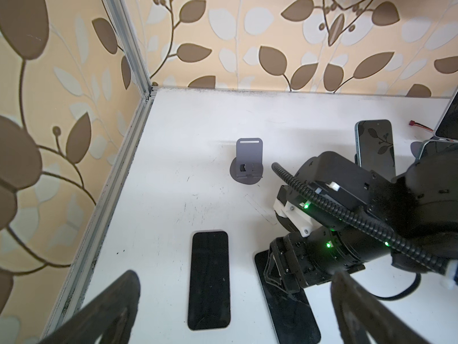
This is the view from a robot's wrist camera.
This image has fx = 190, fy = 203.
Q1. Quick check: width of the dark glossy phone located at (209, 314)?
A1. 0.070 m

